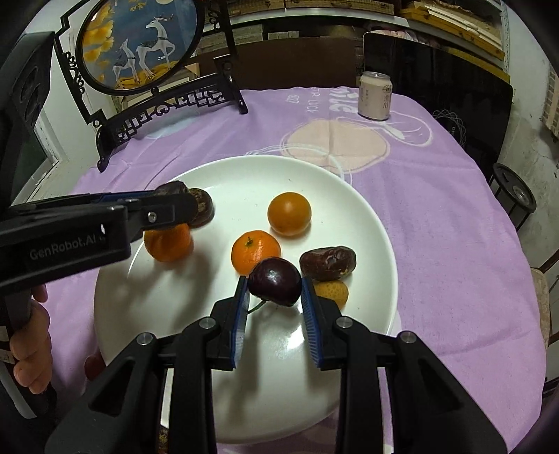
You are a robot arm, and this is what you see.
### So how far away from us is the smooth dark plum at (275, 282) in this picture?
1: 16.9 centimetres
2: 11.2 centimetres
2

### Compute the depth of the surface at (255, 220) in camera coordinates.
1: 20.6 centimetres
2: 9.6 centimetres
1

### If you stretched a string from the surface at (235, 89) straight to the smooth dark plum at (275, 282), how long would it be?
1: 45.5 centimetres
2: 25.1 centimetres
1

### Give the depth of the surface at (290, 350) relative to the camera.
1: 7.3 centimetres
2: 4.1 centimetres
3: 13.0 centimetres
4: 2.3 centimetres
3

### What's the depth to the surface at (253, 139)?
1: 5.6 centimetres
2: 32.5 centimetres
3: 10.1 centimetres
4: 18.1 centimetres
2

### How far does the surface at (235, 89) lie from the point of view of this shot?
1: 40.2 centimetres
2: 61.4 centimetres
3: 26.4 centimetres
1

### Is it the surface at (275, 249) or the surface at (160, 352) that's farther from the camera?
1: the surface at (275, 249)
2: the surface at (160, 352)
1

